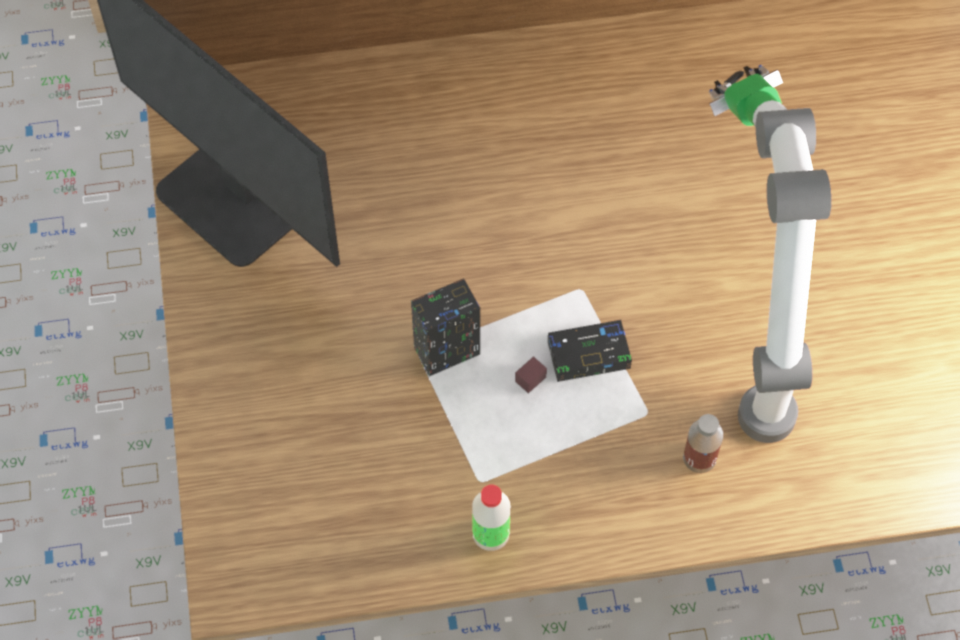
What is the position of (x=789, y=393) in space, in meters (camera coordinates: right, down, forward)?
(0.452, 0.107, 2.694)

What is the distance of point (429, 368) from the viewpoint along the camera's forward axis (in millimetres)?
2823

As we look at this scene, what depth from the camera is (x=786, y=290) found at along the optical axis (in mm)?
2543

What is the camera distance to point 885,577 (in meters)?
3.478

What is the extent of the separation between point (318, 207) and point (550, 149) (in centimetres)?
50.0

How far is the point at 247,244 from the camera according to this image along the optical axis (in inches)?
116.14

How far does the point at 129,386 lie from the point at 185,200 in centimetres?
78.5

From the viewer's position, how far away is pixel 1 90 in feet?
13.154

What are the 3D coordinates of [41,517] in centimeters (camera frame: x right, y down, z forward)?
(-84.1, 37.9, 353.6)

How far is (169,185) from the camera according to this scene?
300.3 cm

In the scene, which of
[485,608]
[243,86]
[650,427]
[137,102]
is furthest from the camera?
[137,102]

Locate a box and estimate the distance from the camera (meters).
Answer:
(589,350), 2.833 meters

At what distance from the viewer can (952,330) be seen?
288.7 centimetres

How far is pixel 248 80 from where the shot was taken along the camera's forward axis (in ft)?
10.217

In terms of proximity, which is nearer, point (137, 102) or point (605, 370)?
point (605, 370)

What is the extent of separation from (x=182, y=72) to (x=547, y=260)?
0.647m

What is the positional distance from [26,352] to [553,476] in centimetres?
139.6

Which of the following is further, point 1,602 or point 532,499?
point 1,602
